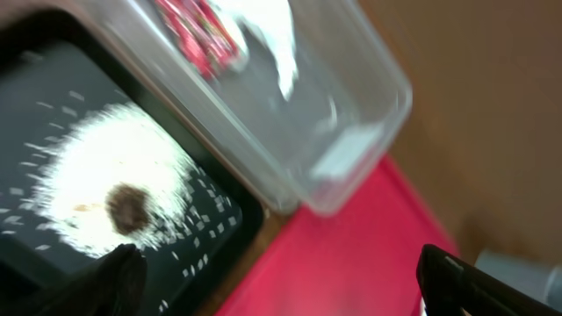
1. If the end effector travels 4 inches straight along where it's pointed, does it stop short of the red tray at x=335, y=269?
yep
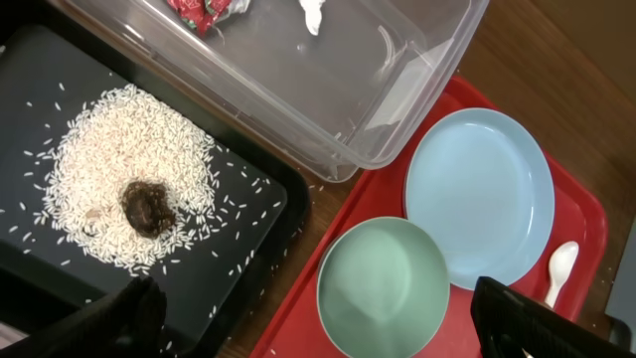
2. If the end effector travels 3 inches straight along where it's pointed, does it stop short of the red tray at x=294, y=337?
yep
